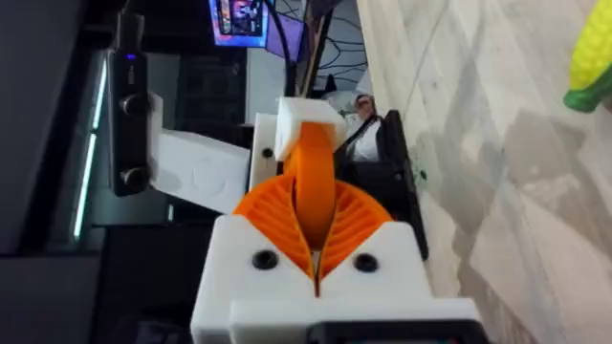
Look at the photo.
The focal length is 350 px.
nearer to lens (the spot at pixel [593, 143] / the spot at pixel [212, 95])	the spot at pixel [593, 143]
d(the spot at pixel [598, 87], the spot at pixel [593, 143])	45 mm
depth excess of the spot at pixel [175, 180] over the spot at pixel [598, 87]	121 mm
